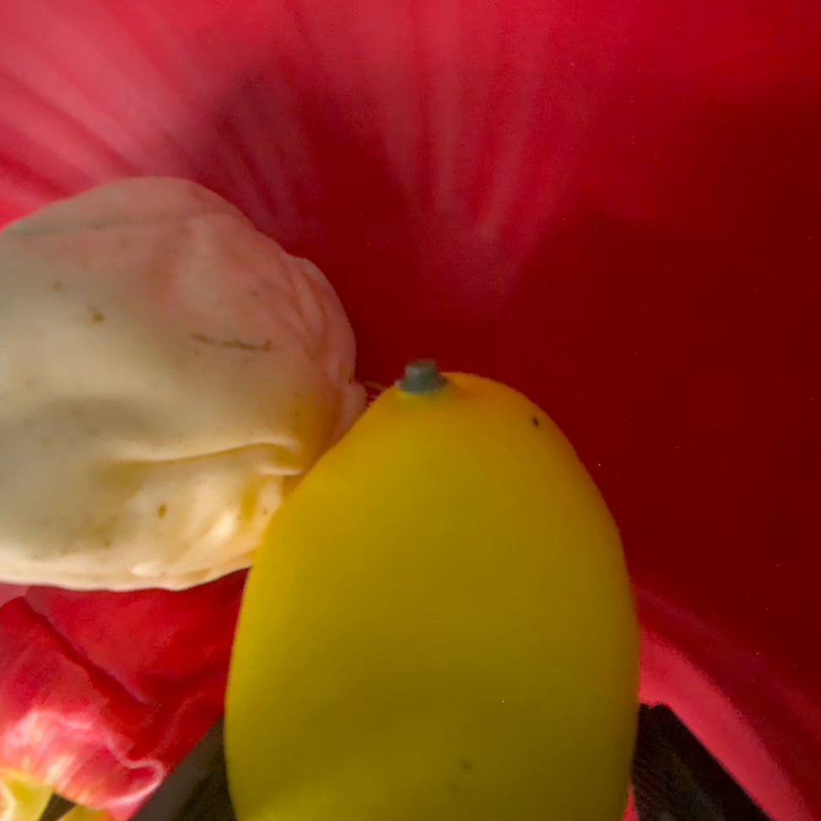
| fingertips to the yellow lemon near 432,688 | 3.7 cm |
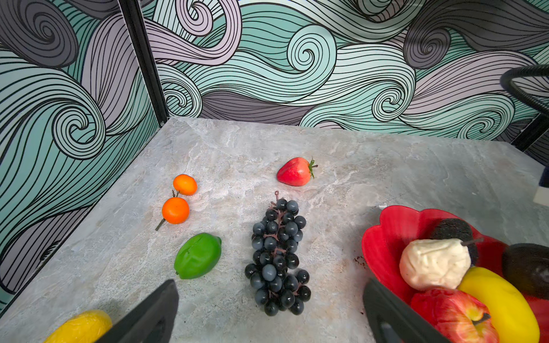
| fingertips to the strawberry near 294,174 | 31.1 cm |
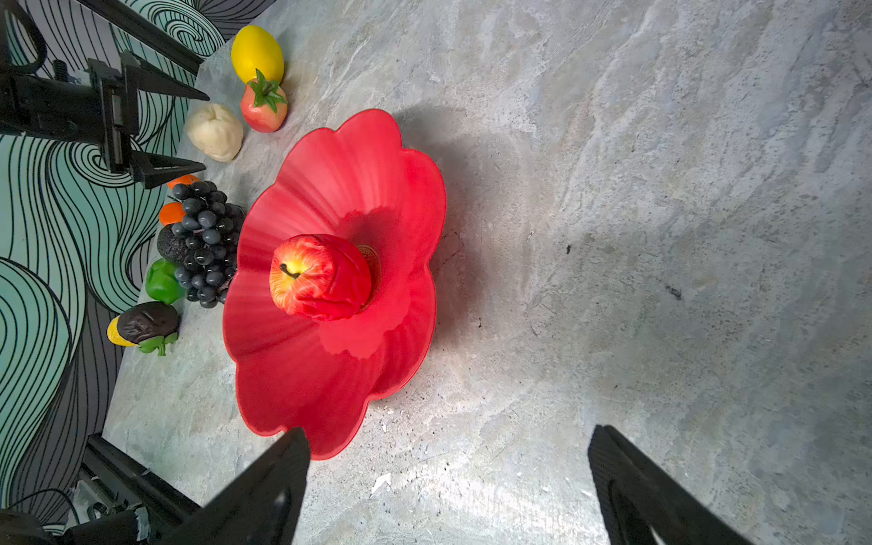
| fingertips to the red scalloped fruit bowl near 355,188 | 25.2 cm |
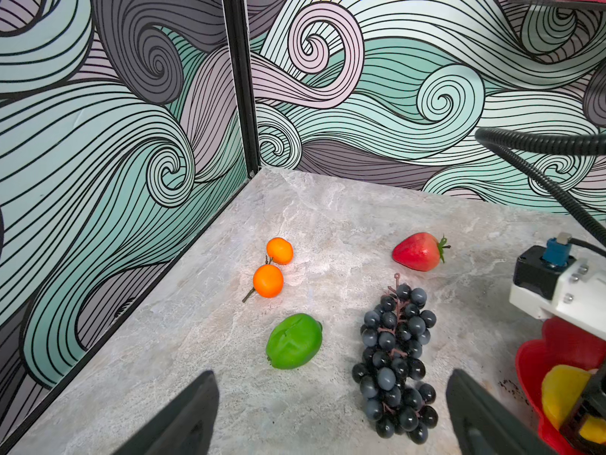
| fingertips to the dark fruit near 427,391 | 22.6 cm |
